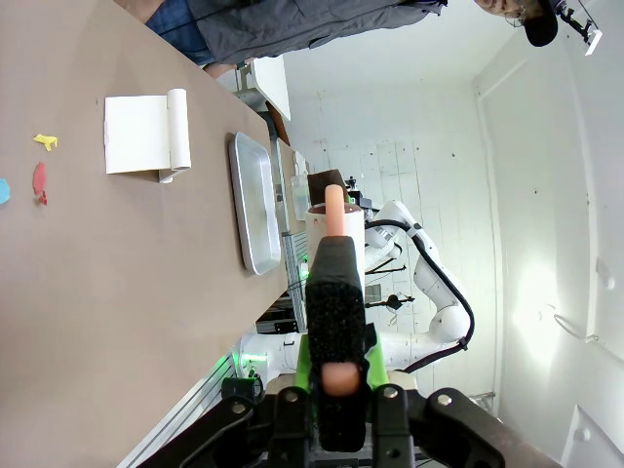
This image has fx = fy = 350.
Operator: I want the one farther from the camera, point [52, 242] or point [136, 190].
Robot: Point [136, 190].
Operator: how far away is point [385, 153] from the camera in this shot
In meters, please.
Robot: 3.71 meters.
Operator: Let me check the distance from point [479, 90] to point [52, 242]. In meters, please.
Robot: 4.04 meters.
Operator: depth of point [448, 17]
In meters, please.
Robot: 2.16 meters.
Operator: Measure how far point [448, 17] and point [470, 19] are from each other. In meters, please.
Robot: 0.19 meters.
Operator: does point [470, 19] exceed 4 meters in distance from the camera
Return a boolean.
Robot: False
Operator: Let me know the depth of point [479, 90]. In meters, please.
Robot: 3.34 meters.
